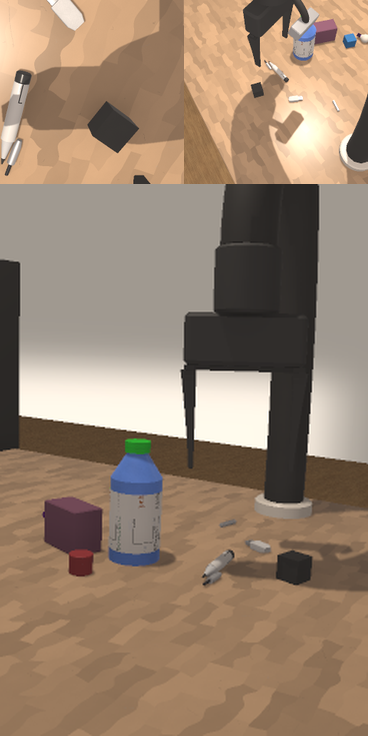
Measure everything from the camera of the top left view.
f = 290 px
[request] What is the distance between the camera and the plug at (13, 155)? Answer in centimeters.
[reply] Approximately 26 centimeters.
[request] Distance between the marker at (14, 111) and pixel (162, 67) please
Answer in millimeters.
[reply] It comes to 137 millimeters.
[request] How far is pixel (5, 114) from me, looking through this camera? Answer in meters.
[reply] It's 0.26 meters away.
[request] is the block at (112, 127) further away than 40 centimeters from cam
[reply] No
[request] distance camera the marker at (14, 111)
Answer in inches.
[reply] Somewhere near 10 inches.
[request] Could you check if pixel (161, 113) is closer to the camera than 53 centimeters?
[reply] Yes
